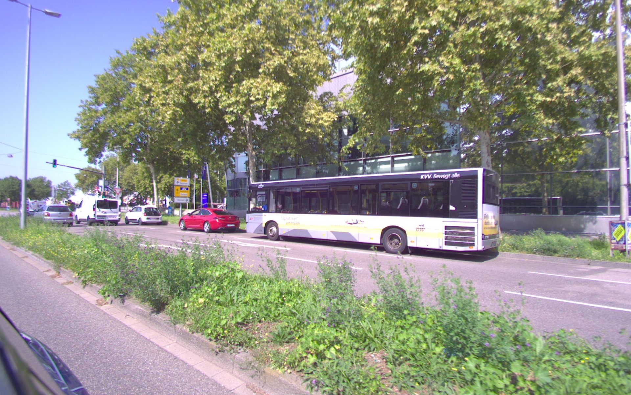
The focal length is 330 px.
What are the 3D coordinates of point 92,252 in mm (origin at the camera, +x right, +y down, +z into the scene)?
(-4941, 1229, 7426)

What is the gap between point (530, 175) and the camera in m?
19.9

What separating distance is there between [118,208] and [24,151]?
32.3 ft

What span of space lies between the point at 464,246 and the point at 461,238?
31 centimetres

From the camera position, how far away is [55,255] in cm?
759

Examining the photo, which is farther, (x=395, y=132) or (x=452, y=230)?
(x=395, y=132)

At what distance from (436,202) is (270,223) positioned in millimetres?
7466

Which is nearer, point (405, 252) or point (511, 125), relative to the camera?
point (405, 252)

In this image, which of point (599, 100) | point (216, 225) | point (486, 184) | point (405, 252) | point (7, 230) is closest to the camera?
point (486, 184)

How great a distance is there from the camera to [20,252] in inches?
379

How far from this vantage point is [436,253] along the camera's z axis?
11.4 meters

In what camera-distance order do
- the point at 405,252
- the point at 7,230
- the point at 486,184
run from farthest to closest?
the point at 7,230 → the point at 405,252 → the point at 486,184

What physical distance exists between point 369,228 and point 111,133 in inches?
1154

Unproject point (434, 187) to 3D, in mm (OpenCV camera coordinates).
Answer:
(4706, -340, 12432)

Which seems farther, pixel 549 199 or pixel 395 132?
pixel 549 199

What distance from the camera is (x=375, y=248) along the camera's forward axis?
488 inches

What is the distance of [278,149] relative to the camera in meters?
19.8

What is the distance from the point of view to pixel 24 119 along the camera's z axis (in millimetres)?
14628

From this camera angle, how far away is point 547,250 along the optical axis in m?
10.5

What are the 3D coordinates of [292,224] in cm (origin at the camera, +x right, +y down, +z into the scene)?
(-77, 115, 1395)

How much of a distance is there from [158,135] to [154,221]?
849cm

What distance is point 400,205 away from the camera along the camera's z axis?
12.5 meters

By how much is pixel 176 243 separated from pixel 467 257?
34.2 ft
